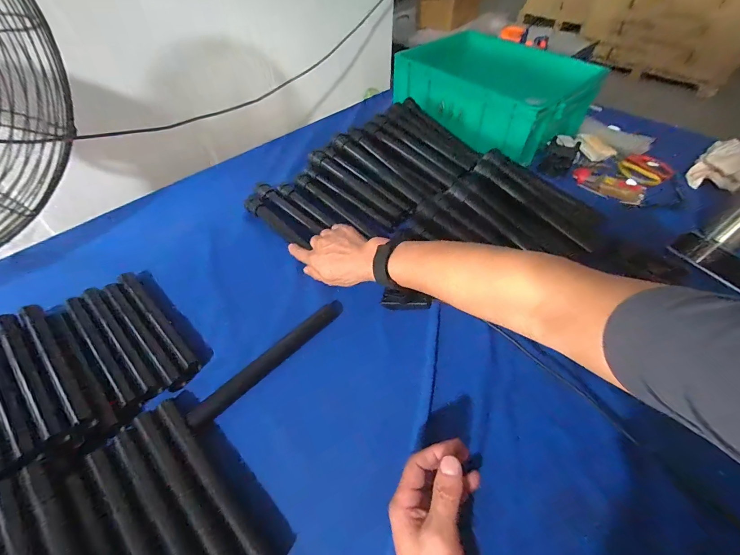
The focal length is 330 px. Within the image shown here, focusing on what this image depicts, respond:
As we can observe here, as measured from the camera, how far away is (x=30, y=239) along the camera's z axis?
2.628 feet

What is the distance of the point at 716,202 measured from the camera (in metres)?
0.66

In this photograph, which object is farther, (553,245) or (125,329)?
(553,245)

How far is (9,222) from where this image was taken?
50.5cm

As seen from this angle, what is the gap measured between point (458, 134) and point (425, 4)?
3.491 feet

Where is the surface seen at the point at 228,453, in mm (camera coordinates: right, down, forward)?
(-161, 201, 376)

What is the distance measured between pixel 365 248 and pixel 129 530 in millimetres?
392

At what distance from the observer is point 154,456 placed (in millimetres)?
368

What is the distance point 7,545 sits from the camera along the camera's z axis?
29.9cm

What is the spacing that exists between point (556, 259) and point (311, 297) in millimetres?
347

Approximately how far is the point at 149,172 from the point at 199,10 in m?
0.44

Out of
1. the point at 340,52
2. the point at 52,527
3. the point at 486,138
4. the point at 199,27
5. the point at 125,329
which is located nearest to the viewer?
the point at 52,527

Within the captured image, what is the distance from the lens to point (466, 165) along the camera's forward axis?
64.0 cm

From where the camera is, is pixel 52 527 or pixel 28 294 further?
pixel 28 294

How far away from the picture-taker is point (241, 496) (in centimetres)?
34.7

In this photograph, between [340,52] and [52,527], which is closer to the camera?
[52,527]

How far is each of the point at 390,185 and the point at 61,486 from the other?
0.61 metres

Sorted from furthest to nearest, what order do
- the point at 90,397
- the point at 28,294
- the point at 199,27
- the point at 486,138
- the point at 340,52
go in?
the point at 340,52, the point at 199,27, the point at 486,138, the point at 28,294, the point at 90,397

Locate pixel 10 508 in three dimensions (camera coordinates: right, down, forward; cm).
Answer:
(-34.7, 22.3, 31.7)

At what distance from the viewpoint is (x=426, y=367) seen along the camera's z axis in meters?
0.45

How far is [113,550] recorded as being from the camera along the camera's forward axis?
0.31m

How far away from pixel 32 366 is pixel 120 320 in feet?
0.34

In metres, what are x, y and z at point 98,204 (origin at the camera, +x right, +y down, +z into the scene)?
(-0.731, -0.195, 0.887)
